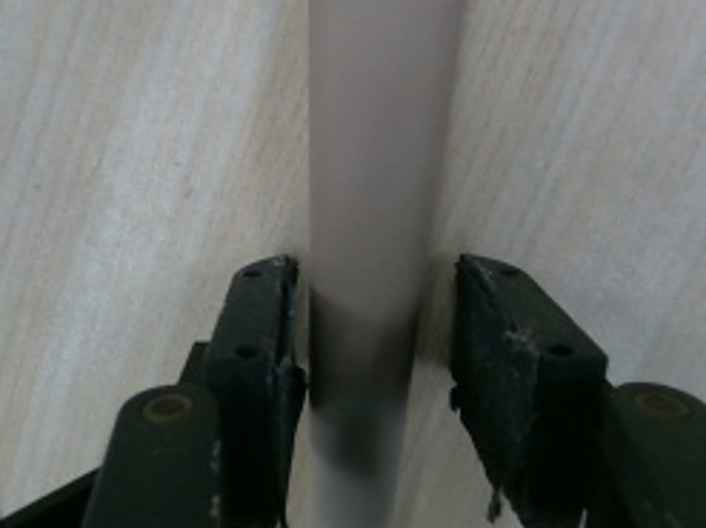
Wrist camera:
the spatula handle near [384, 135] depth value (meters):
0.08
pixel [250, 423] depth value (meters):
0.07
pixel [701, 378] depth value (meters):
0.12
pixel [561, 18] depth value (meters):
0.10
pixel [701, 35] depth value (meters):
0.10
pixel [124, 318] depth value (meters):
0.11
